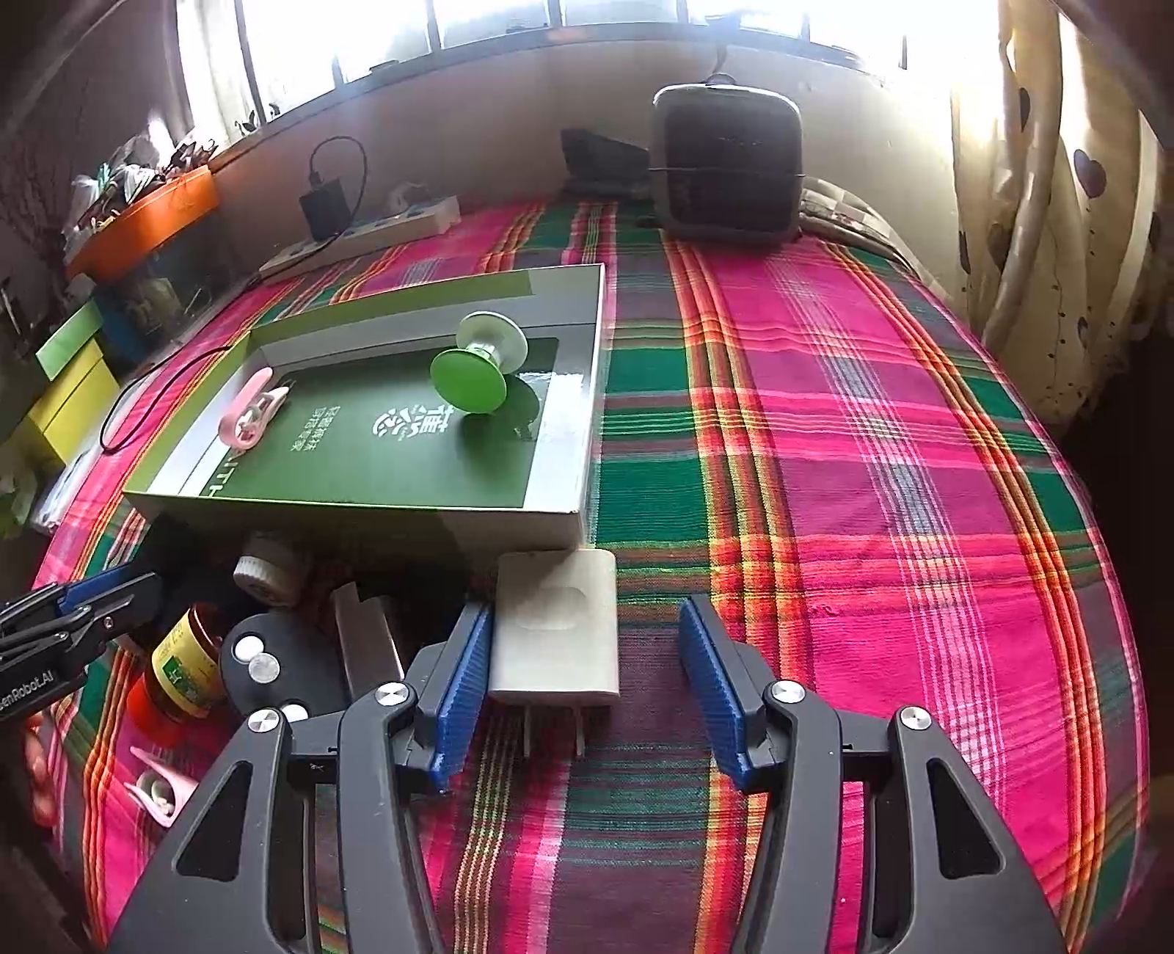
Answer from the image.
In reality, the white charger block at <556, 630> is 3.1 cm wide.
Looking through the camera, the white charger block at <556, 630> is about 10.7 cm away.
